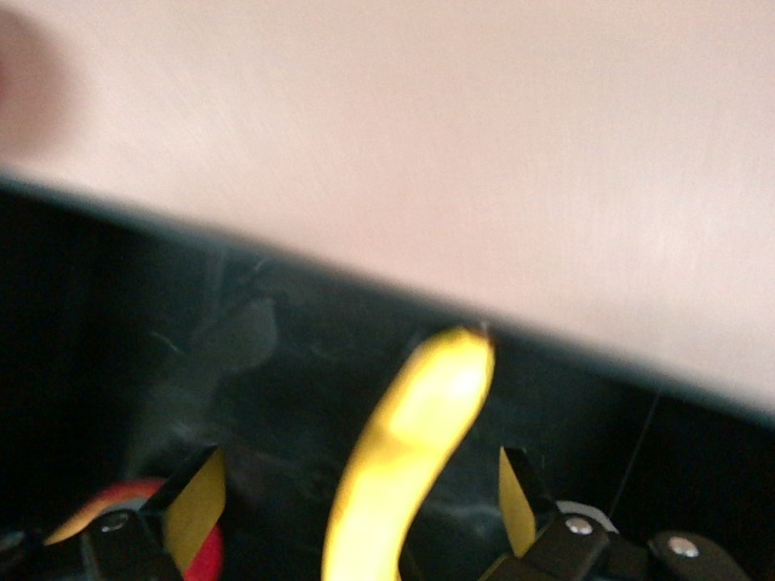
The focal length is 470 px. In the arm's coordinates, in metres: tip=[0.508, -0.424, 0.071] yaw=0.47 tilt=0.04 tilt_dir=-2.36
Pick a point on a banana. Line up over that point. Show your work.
Banana: at (406, 460)
Where the gripper would land: (372, 424)
Error right in the picture ≈ 0.015 m
Error up in the picture ≈ -0.013 m
Picture right, in the arm's axes = (cos(yaw), sin(yaw)) = (cos(0.47), sin(0.47)) = (0.892, 0.453)
Picture up, in the arm's axes = (-sin(yaw), cos(yaw)) = (-0.453, 0.892)
Move = error right × picture right + error up × picture up = 0.015 × (0.892, 0.453) + (-0.013) × (-0.453, 0.892) = (0.019, -0.005) m
New position = tip + move = (0.508, -0.424) + (0.019, -0.005) = (0.527, -0.429) m
Length of the move = √(0.019² + (-0.005)²) = 0.01965 m
Lined up already (within 0.02 m)? 0.01965 < 0.02, so yes
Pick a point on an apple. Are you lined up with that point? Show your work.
Apple: at (120, 500)
Where the gripper would land: (372, 424)
Error right in the picture ≈ -0.114 m
Error up in the picture ≈ -0.033 m
Picture right, in the arm's axes = (cos(yaw), sin(yaw)) = (cos(0.47), sin(0.47)) = (0.892, 0.453)
Picture up, in the arm's axes = (-sin(yaw), cos(yaw)) = (-0.453, 0.892)
Move = error right × picture right + error up × picture up = -0.114 × (0.892, 0.453) + (-0.033) × (-0.453, 0.892) = (-0.087, -0.081) m
New position = tip + move = (0.508, -0.424) + (-0.087, -0.081) = (0.421, -0.505) m
Length of the move = √((-0.087)² + (-0.081)²) = 0.119 m
Lined up (within 0.02 m)? 0.119 ≥ 0.02, so no
